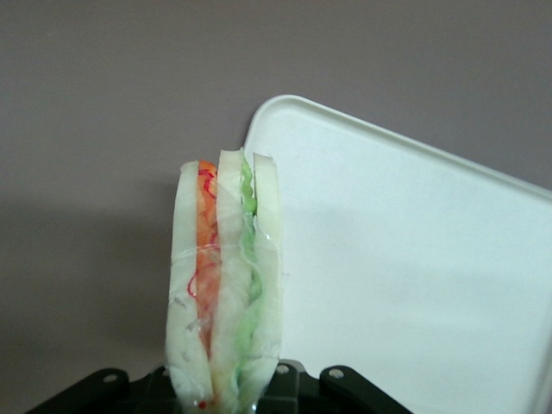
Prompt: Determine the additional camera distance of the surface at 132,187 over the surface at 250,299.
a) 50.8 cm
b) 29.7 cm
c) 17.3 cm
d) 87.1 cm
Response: c)

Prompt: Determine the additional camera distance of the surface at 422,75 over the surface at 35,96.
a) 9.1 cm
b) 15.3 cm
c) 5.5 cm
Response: c)

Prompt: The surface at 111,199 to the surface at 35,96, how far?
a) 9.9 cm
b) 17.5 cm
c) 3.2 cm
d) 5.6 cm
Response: a)

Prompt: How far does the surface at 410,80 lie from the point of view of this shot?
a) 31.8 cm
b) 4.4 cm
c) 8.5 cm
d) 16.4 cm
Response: a)

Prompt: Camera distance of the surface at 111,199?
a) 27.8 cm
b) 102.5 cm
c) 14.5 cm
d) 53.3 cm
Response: a)

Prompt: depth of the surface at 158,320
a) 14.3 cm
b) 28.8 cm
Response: b)

